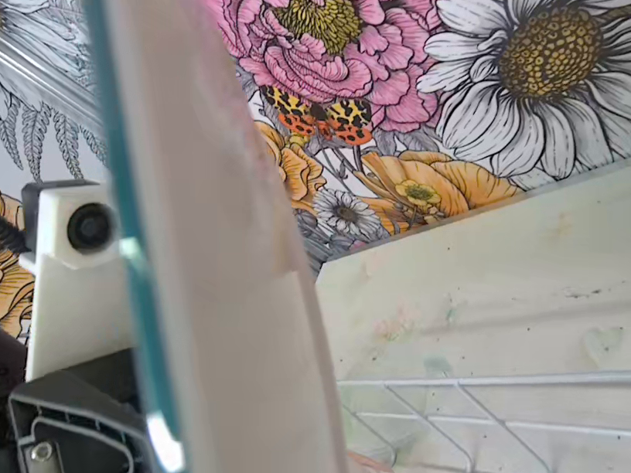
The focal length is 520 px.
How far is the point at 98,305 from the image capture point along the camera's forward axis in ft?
0.770

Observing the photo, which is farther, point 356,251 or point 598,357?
point 356,251

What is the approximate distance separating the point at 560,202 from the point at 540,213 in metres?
0.024

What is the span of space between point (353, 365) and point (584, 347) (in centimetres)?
34.3

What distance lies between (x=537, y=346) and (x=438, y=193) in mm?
280

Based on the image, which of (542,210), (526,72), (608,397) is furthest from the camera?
(542,210)

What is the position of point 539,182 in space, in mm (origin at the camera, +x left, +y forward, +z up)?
(-261, 596, 58)

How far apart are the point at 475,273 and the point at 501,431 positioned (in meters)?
0.184

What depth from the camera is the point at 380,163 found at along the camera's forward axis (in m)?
0.698

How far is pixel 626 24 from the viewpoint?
0.401 meters

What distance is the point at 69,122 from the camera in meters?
0.874

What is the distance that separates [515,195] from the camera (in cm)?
63.3

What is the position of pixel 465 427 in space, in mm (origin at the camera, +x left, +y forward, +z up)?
(-141, 487, -168)

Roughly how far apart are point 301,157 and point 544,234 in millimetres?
367

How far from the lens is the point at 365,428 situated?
62.0cm

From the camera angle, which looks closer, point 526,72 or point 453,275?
point 526,72

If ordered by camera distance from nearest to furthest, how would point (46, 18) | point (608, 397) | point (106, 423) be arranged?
point (106, 423), point (608, 397), point (46, 18)

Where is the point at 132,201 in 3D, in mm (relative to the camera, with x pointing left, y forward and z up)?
(18, 52, 3)

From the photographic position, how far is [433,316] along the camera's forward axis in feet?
2.016

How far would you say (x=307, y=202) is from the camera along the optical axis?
2.892ft

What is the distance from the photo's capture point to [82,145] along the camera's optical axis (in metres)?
0.879

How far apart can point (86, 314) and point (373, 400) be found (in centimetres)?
46.1
